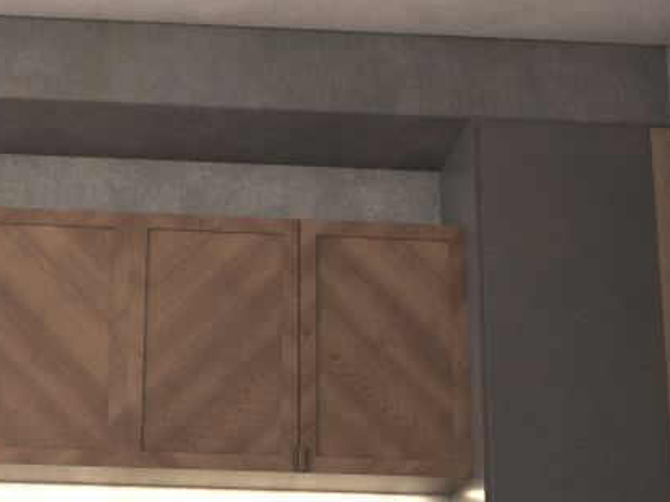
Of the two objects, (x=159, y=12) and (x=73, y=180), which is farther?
(x=73, y=180)

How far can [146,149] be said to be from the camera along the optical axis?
5130mm

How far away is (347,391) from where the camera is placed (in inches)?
185

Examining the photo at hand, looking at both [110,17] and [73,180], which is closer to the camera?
[110,17]

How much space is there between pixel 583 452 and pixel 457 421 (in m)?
0.41

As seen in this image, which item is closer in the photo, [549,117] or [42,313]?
[42,313]

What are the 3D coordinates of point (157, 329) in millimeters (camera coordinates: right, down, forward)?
(-582, 257, 4660)

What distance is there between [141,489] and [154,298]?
0.68 meters

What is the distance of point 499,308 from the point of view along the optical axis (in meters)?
4.69

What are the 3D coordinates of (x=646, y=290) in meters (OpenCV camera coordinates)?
(1.01, 0.13, 4.79)

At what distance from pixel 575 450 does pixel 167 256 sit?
1.46 m

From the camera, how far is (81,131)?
196 inches

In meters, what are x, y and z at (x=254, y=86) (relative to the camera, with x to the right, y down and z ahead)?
(-0.27, -0.55, 4.84)

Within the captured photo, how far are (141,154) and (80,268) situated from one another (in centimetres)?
65

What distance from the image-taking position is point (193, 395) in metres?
4.61

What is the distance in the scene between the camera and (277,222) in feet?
15.9

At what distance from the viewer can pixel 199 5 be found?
187 inches

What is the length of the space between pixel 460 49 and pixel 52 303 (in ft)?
5.37

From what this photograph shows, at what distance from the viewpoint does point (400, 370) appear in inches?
187

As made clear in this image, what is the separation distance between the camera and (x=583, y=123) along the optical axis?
498cm

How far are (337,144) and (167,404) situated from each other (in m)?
1.16
